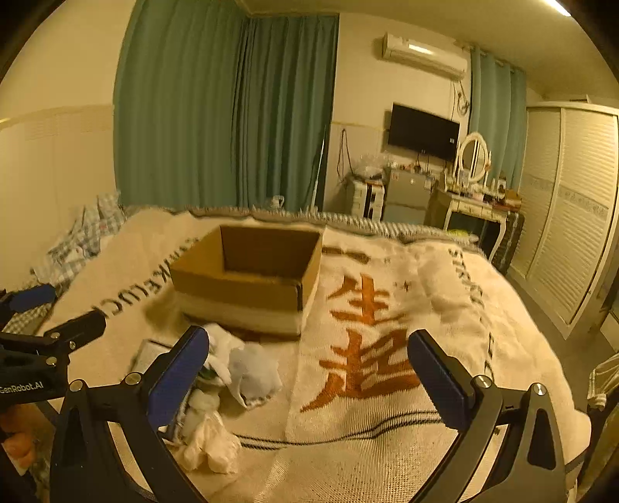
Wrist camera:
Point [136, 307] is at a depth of 34.7 cm.
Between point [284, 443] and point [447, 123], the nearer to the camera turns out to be point [284, 443].
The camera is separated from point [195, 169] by 149.2 cm.
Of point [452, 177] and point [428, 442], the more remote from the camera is point [452, 177].
